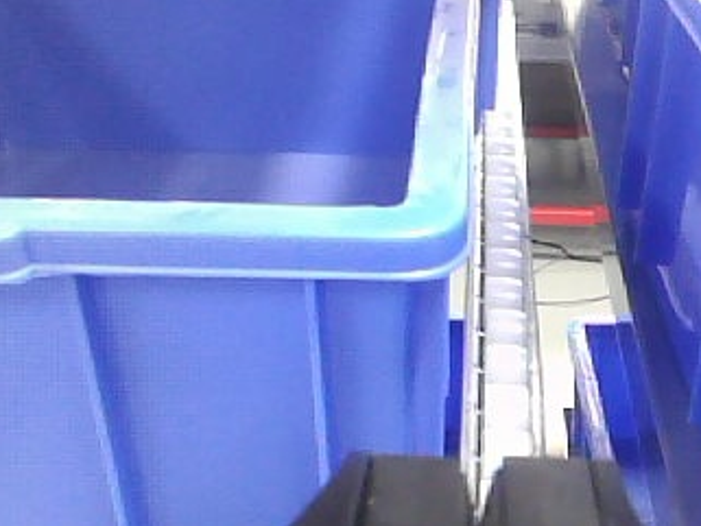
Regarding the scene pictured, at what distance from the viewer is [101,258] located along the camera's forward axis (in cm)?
29.2

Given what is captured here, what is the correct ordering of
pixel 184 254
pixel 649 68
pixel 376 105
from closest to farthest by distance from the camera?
pixel 184 254, pixel 649 68, pixel 376 105

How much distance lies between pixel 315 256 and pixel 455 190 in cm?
4.4

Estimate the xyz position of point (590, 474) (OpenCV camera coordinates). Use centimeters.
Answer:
(2.5, 2.2, 11.0)

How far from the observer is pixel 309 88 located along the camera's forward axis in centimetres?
72.4

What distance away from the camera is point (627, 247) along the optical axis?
0.591m

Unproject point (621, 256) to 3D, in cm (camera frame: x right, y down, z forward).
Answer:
(15.1, -0.4, 59.3)

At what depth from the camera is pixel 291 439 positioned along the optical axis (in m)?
0.330

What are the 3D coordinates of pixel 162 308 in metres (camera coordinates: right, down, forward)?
(-0.051, 0.013, 0.301)

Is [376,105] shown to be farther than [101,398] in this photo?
Yes

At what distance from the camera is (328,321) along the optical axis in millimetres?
305

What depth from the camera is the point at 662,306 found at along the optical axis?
52.1 centimetres

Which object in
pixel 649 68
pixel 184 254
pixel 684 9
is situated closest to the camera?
pixel 184 254

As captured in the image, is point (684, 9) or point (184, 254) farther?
point (684, 9)

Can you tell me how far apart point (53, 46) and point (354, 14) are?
0.631ft

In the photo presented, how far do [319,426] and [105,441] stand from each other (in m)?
0.063

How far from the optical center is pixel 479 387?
1.728ft

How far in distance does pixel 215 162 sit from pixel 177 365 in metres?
0.415

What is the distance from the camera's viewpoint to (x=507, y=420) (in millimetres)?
523

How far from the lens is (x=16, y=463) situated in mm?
337

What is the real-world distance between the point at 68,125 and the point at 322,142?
0.543 ft
